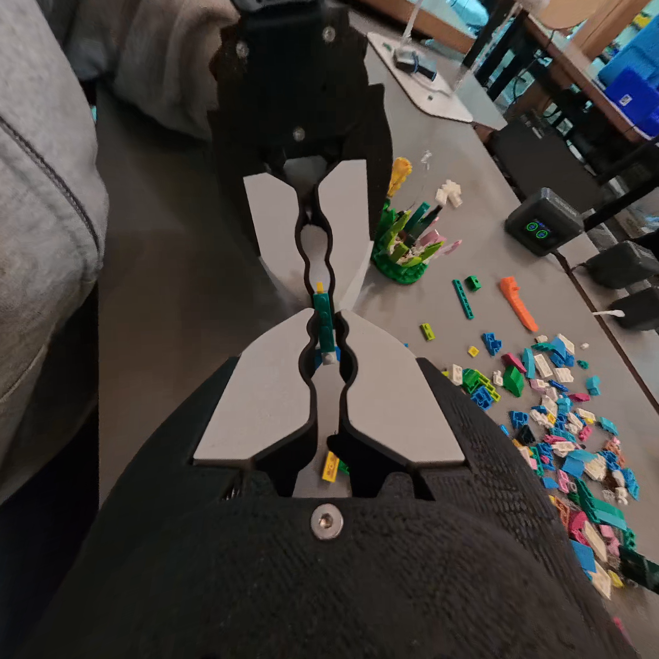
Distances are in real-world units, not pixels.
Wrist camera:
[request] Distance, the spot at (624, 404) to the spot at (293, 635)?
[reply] Around 47.9 cm, point to point.
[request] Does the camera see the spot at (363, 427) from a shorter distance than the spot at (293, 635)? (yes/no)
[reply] no
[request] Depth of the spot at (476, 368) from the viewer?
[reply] It's roughly 26.5 cm from the lens.
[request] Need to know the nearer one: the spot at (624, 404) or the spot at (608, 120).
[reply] Looks like the spot at (624, 404).
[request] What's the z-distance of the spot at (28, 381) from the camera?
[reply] Around 11.8 cm.
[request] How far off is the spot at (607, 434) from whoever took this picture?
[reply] Looks like 30.4 cm.
